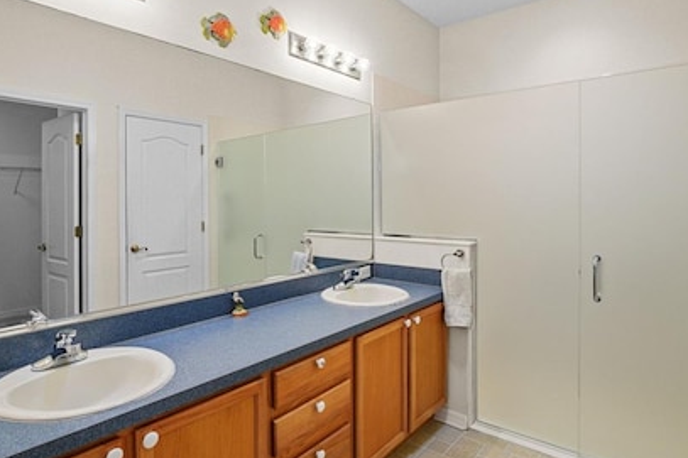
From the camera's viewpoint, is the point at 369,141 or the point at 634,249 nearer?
the point at 634,249

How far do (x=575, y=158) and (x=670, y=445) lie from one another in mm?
1386

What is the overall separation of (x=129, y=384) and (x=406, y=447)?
5.12 feet

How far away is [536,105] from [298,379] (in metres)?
1.82

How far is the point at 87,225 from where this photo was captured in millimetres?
1499

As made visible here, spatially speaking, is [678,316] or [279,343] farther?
[678,316]

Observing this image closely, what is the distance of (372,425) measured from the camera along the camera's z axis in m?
1.99

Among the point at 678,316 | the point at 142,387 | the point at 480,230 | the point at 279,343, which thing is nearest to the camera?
the point at 142,387

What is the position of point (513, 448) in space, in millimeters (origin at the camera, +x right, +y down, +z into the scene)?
(898, 1160, 2381)

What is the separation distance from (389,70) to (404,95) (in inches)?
9.0

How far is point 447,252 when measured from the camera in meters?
2.55

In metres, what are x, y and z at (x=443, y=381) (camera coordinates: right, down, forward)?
(0.58, 0.88, 2.59)

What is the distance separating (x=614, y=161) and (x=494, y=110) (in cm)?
66

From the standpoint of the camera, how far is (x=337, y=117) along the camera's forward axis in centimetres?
262

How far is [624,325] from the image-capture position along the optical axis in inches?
83.5

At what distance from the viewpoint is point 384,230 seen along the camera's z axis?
2.88 m

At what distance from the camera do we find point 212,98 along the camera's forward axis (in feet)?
6.12

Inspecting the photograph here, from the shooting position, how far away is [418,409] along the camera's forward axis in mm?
2327

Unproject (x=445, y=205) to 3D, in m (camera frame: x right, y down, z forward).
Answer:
(0.61, -0.15, 2.61)

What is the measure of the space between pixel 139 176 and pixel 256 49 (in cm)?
86

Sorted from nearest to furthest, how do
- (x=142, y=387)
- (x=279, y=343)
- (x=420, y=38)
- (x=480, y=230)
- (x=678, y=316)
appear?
(x=142, y=387)
(x=279, y=343)
(x=678, y=316)
(x=480, y=230)
(x=420, y=38)

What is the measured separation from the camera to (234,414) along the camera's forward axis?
53.5 inches
